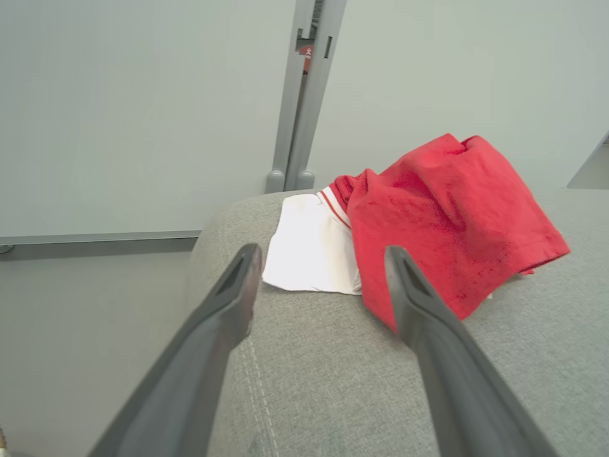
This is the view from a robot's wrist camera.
**What depth would a depth sensor at the camera report for the point at 437,122 in millimetres? Return JSON.**
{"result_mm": 705}

**Okay, the point at 120,80 versus the point at 529,237: which one's closer to the camera? Return JSON.**
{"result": "point at 529,237"}

**Which lies at the greater depth: the point at 259,154 or the point at 532,148? Return JSON.**
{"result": "point at 532,148"}

**So how far is the point at 259,154 from the point at 472,121 in millimetres? Return JSON.**
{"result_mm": 514}

**Estimate how far from the lens the point at 290,287 is. (Unit: millimetres) Return JSON.**
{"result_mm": 265}

**Quick one: depth of the point at 472,121 in millimetres? Return JSON.**
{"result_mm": 730}

